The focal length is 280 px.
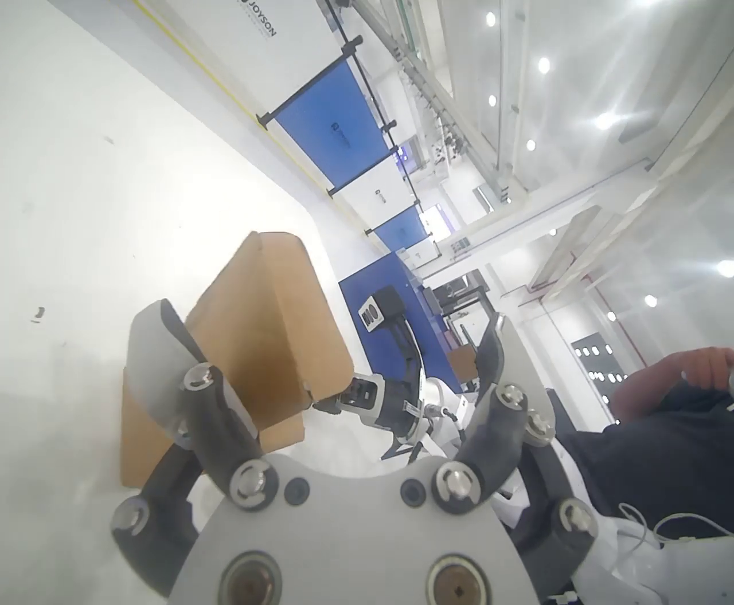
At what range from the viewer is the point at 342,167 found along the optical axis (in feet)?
11.88

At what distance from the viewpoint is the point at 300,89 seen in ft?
8.91

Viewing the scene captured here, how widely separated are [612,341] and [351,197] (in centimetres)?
677.7

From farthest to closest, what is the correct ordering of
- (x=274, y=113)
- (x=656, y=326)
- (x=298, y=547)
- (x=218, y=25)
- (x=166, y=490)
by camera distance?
1. (x=656, y=326)
2. (x=274, y=113)
3. (x=218, y=25)
4. (x=166, y=490)
5. (x=298, y=547)

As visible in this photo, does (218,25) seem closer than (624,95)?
Yes

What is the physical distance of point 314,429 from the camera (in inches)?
13.29

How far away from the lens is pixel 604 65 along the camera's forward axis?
11.163 feet

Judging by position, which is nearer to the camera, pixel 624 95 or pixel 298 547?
pixel 298 547

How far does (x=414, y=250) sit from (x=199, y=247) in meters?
5.75

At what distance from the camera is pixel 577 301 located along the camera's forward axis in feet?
21.55

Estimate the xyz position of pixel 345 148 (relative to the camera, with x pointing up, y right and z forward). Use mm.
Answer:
(1933, -137, 3391)

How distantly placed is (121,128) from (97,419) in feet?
1.01

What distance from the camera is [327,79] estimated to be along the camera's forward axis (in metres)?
2.68

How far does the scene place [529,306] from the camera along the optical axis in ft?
22.60

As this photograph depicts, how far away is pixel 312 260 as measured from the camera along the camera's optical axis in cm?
59.6

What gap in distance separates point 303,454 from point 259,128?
3340 millimetres

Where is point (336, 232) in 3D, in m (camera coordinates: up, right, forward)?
(0.890, -0.249, 3.508)

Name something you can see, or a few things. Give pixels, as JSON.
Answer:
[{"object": "carton", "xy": [269, 320]}]
